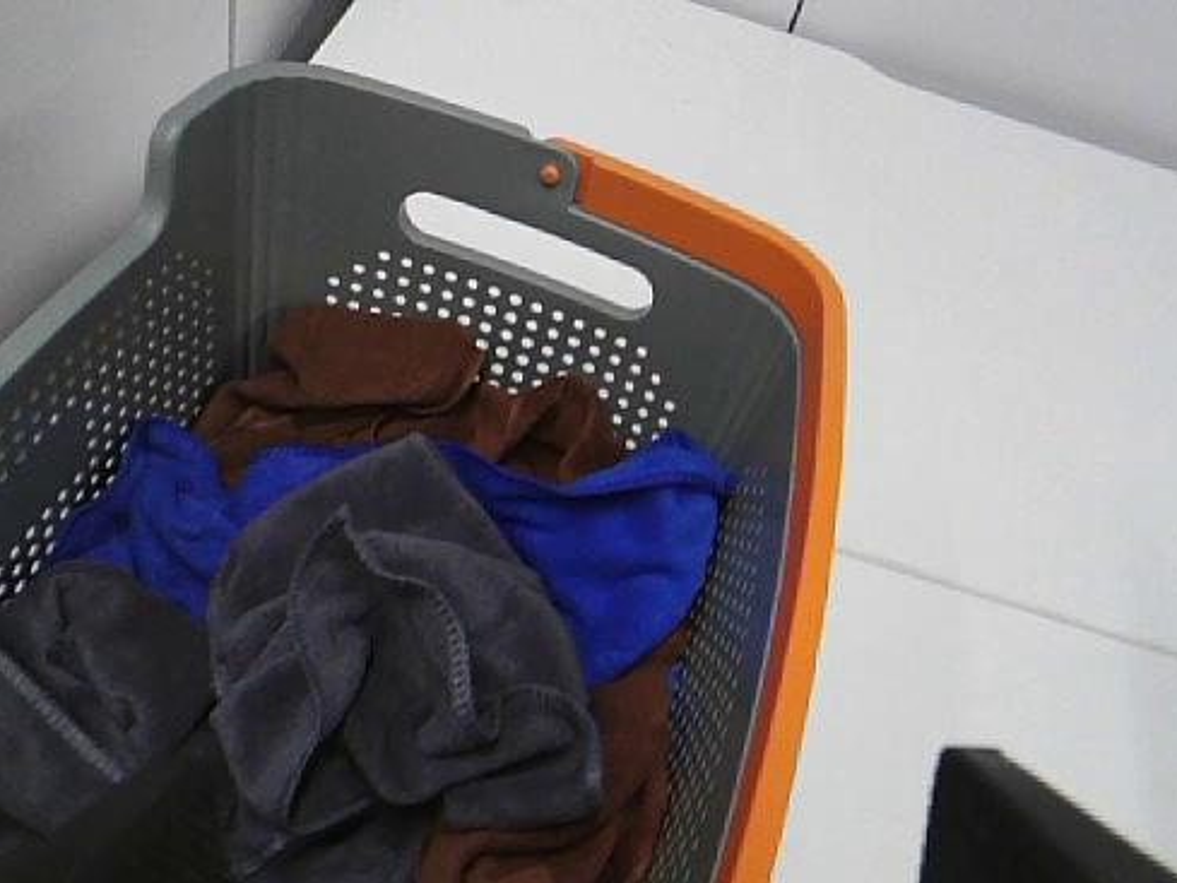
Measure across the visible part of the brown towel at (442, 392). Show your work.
Physical span ≈ 17.1 cm
Endpoints: (212, 394), (595, 392)
Apparent span = √((595 - 212)² + (394 - 392)²) = 383 px
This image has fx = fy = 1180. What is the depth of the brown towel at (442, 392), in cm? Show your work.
Distance from the camera = focal length × physical span / apparent span = 1180 × 17.1 / 383 = 52.7 cm
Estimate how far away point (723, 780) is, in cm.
34.5
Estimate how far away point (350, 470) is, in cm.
48.6
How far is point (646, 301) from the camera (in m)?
0.515
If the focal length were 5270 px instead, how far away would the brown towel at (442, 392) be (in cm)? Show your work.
Distance from the camera = focal length × physical span / apparent span = 5270 × 17.1 / 383 = 235.3 cm
